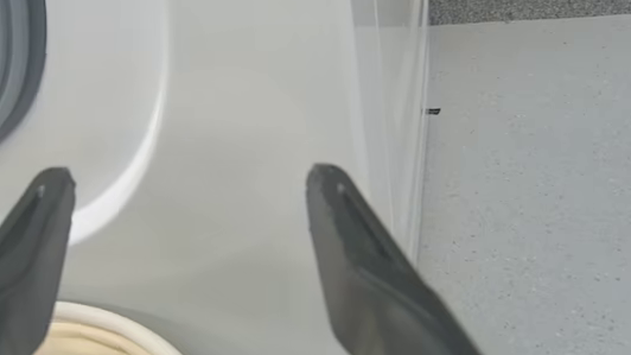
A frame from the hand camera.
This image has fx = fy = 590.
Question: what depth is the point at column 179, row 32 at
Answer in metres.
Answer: 0.217 m

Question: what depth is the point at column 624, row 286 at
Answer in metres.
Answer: 0.613 m

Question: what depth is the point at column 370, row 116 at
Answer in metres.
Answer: 0.246 m

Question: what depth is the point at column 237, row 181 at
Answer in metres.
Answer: 0.274 m

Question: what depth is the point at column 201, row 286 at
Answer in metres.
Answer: 0.348 m

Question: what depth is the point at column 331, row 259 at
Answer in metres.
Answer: 0.091 m

